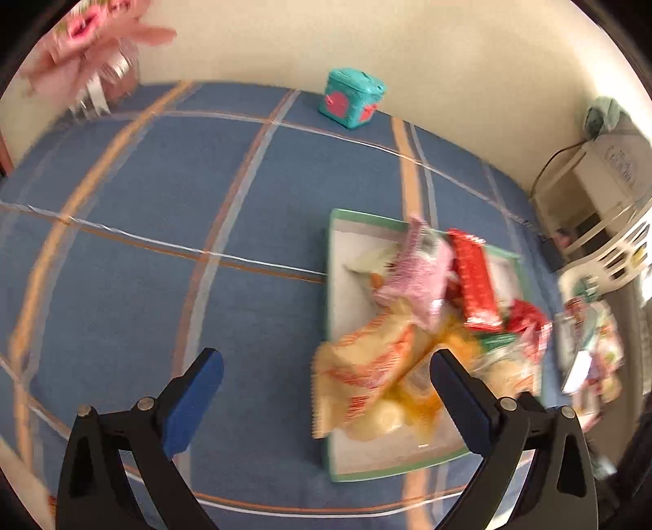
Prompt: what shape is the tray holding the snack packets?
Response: rectangular

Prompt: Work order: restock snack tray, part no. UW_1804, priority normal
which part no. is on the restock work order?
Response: UW_1804

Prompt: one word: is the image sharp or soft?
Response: Soft

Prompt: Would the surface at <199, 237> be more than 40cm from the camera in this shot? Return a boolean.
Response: false

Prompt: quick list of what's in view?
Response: A tray of wrapped snacks, a small teal container, pink flowers, a plaid cloth, a white chair and the gripper jaws.

